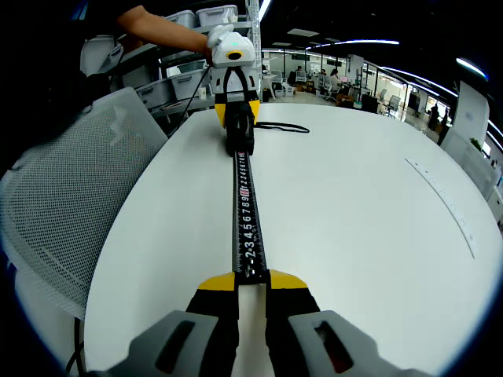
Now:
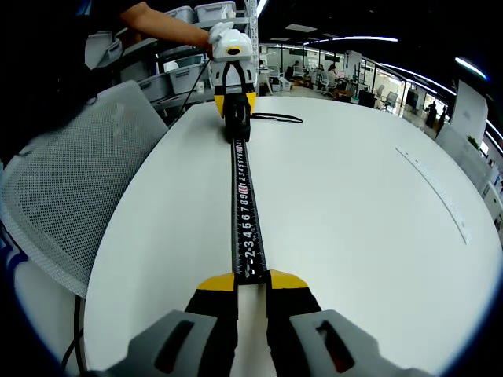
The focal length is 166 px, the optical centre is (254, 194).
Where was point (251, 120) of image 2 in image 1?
[255, 130]
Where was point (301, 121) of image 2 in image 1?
[307, 131]
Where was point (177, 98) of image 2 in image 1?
[179, 104]
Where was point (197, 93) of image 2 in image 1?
[200, 100]
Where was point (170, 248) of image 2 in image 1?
[168, 272]
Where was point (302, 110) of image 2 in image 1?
[306, 118]
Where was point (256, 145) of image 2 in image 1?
[260, 155]
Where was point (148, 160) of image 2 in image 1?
[147, 172]
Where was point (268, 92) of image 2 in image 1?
[271, 98]
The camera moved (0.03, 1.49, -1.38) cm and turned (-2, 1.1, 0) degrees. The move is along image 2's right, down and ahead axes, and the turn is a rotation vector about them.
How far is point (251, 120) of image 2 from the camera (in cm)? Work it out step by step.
In image 1: (255, 130)
Lens distortion: too large to triangulate
Depth by eye: about 37.4 cm
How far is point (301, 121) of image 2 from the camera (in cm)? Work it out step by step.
In image 1: (307, 131)
Lens distortion: too large to triangulate
Depth by eye: about 36.2 cm
